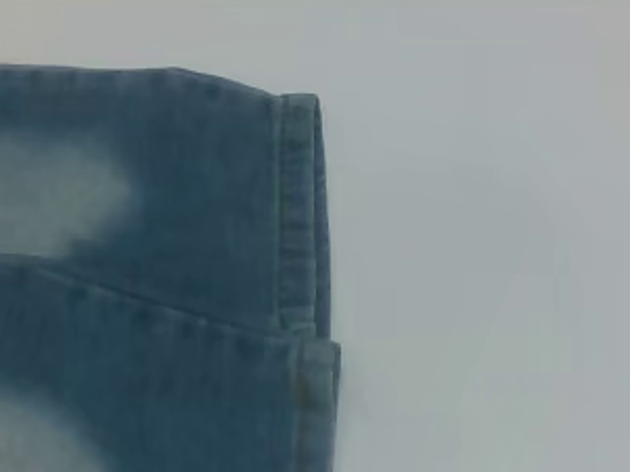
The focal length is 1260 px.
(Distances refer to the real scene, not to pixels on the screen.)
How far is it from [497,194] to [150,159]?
0.574 feet

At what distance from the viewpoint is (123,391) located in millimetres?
528

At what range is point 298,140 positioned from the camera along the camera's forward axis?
65.8 centimetres

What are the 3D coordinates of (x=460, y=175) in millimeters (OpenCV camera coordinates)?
(74, -30, 652)

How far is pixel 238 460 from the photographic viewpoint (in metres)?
0.510

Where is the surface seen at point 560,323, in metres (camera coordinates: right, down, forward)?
(0.112, 0.040, 0.583)

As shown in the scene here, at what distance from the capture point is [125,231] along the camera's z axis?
604 millimetres

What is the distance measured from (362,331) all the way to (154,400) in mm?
105

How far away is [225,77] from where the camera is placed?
2.274 ft

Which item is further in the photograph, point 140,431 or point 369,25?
point 369,25

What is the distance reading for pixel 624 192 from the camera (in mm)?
645

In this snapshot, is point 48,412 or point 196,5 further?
point 196,5

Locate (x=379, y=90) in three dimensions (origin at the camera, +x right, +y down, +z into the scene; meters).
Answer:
(0.035, -0.078, 0.698)

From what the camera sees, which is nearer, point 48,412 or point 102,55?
point 48,412

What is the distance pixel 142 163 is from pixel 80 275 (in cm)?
8.7

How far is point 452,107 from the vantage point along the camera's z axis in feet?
2.260

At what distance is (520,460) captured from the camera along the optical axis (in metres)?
0.528

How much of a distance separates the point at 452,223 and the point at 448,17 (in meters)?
0.166

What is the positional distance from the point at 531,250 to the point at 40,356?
23.9 centimetres

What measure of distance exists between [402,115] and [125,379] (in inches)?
9.19

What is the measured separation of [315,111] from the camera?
676mm
